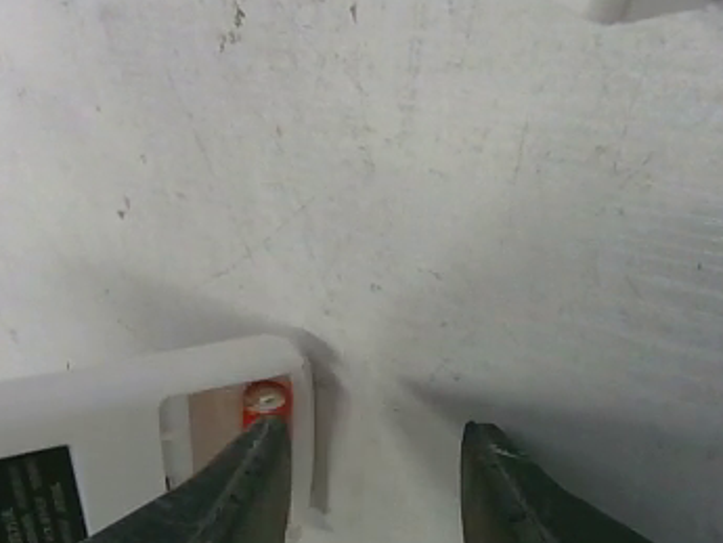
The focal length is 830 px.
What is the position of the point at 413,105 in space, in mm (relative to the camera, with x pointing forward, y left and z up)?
(138, -9, 27)

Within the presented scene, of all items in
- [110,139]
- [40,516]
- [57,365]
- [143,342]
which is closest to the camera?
[40,516]

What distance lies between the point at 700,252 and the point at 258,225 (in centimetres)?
10.1

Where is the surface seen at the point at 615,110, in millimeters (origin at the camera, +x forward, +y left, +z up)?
(110, -34, 21)

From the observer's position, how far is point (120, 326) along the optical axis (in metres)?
0.256

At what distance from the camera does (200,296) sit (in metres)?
0.212

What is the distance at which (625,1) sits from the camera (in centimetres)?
8.2

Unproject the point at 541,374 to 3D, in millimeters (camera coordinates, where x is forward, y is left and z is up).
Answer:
(133, -29, -17)

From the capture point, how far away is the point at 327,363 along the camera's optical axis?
0.584 feet

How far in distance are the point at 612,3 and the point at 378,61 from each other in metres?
0.064

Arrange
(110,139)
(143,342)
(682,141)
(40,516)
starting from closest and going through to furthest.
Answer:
(682,141) < (40,516) < (110,139) < (143,342)

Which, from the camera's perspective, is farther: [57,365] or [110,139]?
[57,365]

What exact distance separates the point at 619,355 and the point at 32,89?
0.653ft

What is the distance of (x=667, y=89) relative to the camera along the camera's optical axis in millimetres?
104

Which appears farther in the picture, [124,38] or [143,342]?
[143,342]

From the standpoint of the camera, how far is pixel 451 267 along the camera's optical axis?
141mm

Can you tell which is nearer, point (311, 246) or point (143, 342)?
point (311, 246)

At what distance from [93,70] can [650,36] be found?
0.516ft

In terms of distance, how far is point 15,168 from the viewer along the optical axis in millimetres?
281

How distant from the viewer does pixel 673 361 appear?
0.373 feet

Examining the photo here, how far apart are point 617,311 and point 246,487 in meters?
0.058

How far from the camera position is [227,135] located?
0.181 meters

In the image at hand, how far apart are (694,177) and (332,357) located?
0.092 metres
